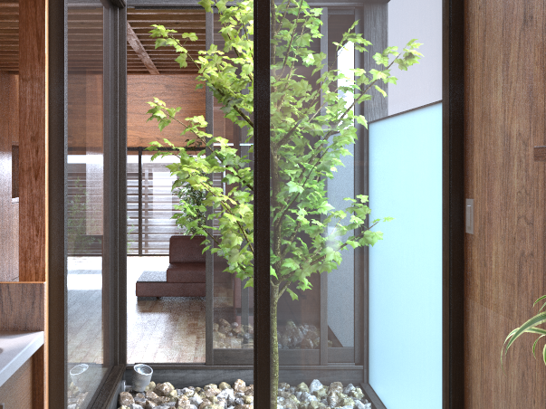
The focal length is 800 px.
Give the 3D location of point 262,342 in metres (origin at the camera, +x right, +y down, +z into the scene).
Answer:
(-0.04, 0.51, 3.02)

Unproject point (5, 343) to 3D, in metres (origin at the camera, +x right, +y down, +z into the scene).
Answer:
(-0.68, 0.36, 2.03)

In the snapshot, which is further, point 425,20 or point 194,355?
point 194,355

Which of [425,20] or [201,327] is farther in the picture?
[201,327]

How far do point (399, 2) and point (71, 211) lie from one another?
5.43 ft

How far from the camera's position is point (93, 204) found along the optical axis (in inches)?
164

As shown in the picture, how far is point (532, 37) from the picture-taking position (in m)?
2.38

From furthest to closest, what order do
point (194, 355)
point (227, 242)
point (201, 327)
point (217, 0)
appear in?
point (201, 327) > point (194, 355) > point (217, 0) > point (227, 242)

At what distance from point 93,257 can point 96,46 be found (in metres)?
1.12

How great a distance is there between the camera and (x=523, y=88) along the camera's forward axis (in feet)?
8.06

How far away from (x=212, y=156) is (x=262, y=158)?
50.9 inches

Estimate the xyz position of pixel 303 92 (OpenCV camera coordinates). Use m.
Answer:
(0.11, -0.42, 3.01)

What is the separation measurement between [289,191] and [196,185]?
2.23 feet

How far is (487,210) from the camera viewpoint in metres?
2.80

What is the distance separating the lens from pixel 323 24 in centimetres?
301

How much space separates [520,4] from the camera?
2472 mm

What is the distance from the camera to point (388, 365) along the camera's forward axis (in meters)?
3.08

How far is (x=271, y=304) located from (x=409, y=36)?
44.6 inches

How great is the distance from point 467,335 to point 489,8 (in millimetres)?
1180

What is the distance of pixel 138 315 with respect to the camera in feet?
22.4

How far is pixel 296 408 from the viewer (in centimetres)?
306

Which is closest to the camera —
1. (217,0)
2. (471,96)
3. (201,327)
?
(471,96)

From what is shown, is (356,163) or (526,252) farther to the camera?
(356,163)
